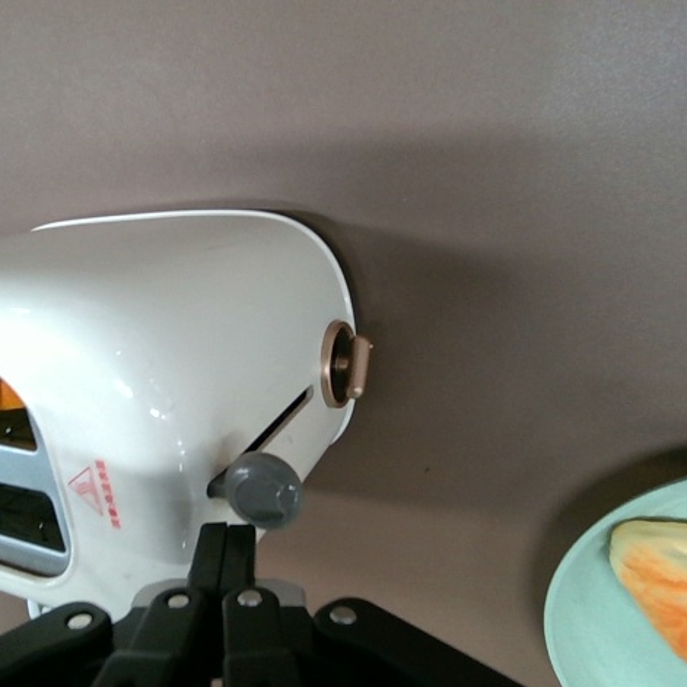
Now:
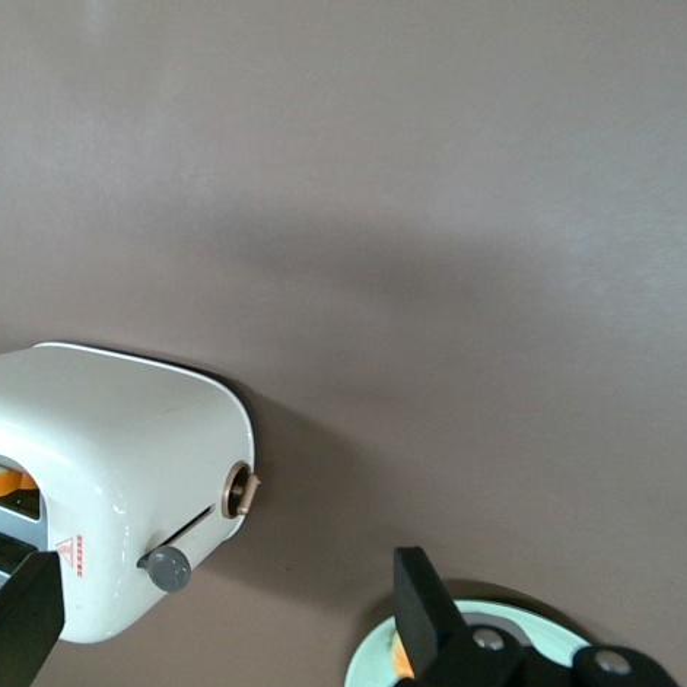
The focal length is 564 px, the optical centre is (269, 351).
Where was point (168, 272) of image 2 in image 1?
[174, 74]
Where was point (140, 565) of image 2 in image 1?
[213, 492]
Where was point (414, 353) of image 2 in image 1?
[601, 78]
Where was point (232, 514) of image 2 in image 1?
[340, 399]
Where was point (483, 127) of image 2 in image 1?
out of view
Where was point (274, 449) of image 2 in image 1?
[381, 300]
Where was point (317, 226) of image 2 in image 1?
out of view
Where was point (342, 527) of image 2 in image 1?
[503, 394]
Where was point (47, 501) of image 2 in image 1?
[37, 414]
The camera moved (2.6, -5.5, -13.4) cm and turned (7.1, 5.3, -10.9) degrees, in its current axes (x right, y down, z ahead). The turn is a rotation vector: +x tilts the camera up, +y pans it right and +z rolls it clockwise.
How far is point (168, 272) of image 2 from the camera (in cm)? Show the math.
Match in image 1: (174, 74)
Lens distortion: small
With the camera's turn undone = (174, 74) rotated by (-7.1, -5.3, 10.9) degrees = (172, 135)
Shift in y = 135 − 272 = -137 px
Pixels from centre = 135 − 351 = -216 px
Depth = (focal length × move down − pixels from centre × move ahead) ÷ shift = (564 × (-5.5) − (-216) × (-13.4)) ÷ (-137) = (-3102 − 2894.4) ÷ (-137) = -5996.4 ÷ (-137) = 43.8 cm
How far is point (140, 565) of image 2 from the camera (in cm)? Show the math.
Match in image 1: (213, 492)
Lens distortion: small
With the camera's turn undone = (213, 492) rotated by (-7.1, -5.3, 10.9) degrees = (123, 552)
Shift in x = 123 − 140 = -17 px
Pixels from centre = 123 − 269 = -146 px
Depth = (focal length × move right − pixels from centre × move ahead) ÷ shift = (564 × 2.6 − (-146) × (-13.4)) ÷ (-17) = (1466.4 − 1956.4) ÷ (-17) = -490 ÷ (-17) = 28.8 cm
